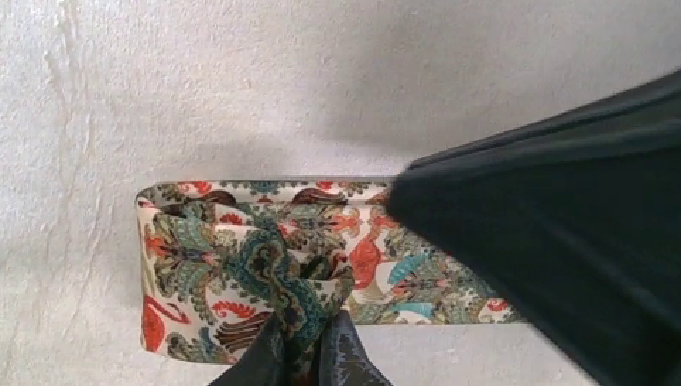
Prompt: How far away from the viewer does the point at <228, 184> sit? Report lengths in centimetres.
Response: Roughly 17.9 cm.

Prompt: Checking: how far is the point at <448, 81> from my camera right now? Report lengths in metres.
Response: Looks like 0.198 m.

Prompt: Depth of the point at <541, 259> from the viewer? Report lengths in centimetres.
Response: The depth is 13.7 cm.

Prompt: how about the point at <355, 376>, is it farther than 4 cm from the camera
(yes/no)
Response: yes

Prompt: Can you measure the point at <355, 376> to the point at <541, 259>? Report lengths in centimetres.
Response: They're about 5.9 cm apart.

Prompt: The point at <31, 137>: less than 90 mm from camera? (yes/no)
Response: no

